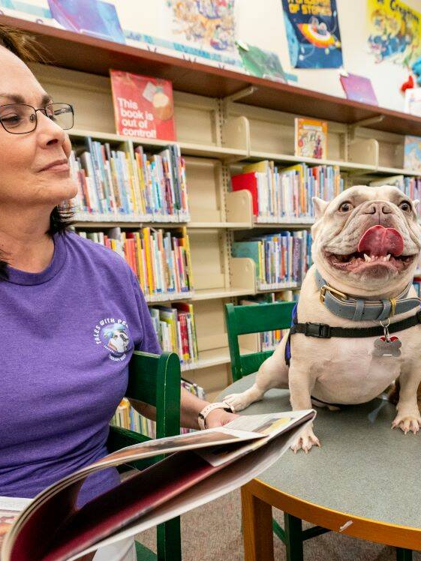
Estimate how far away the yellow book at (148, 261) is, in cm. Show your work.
Endpoints: (148, 228), (149, 294)
Physical size ≈ 33.2 cm
Size in pixels = √((149 − 148)² + (294 − 228)²) = 66 px
Focal length ≈ 380 px
Depth = focal length × physical size ÷ size in pixels = 380 × 33.2 ÷ 66 = 191.2 cm
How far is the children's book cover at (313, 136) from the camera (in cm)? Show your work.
Endpoints: (311, 118), (311, 158)
Physical size ≈ 25.4 cm
Size in pixels = 158 − 118 = 40 px
Depth = focal length × physical size ÷ size in pixels = 380 × 25.4 ÷ 40 = 241.3 cm
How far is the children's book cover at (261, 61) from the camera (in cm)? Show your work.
Endpoints: (237, 41), (286, 80)
Physical size ≈ 39.7 cm
Size in pixels = √((286 − 237)² + (80 − 41)²) = 63 px
Depth = focal length × physical size ÷ size in pixels = 380 × 39.7 ÷ 63 = 239.5 cm
